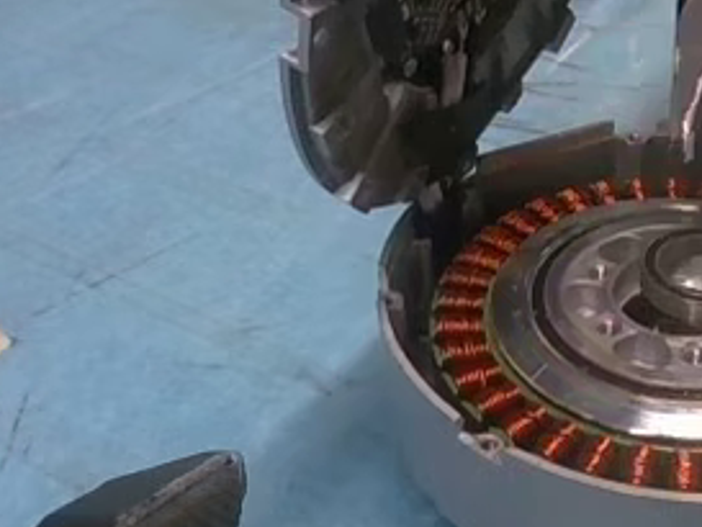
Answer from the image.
Operator: Guess how far the motor housing @ (695, 404) is from the lens. (Unit: cm)
Robot: The motor housing @ (695, 404) has a depth from the camera of 13.6 cm.
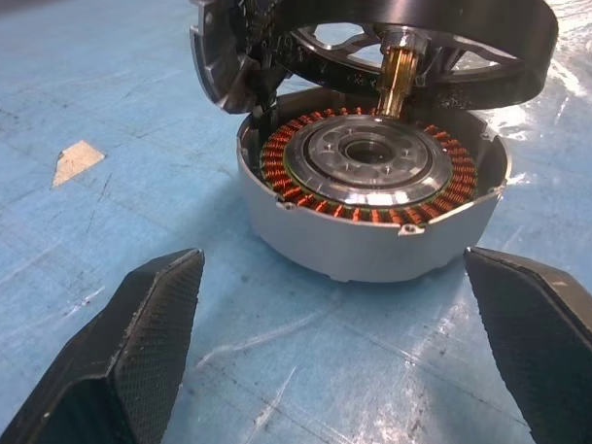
Operator: Guess how far the motor housing @ (369, 211) is from the lens. (Unit: cm)
Robot: The motor housing @ (369, 211) has a depth from the camera of 11.5 cm.
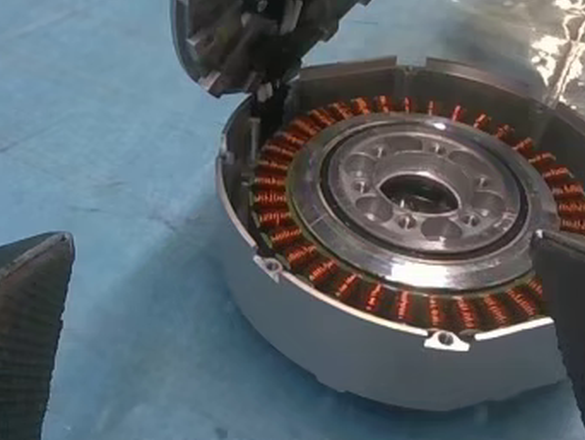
Operator: Guess how far the housing @ (433, 230) is from the lens. (Unit: cm)
Robot: The housing @ (433, 230) has a depth from the camera of 15.1 cm.
